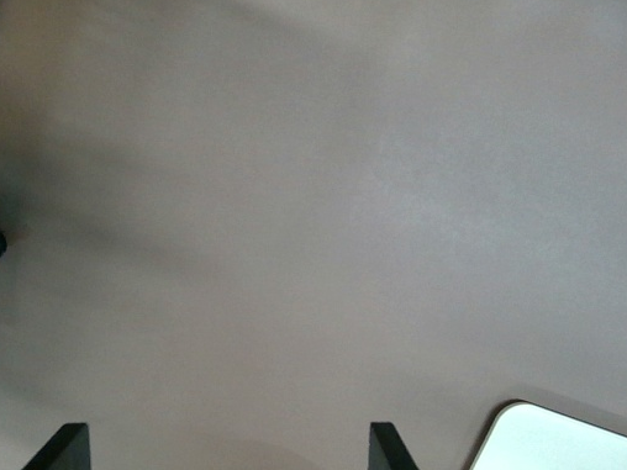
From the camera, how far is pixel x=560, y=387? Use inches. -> 21.5in
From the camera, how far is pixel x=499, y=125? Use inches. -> 20.1in
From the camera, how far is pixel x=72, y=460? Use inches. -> 4.6in
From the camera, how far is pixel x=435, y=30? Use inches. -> 19.5in
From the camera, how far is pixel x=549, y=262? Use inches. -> 20.8in
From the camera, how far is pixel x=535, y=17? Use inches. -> 19.7in
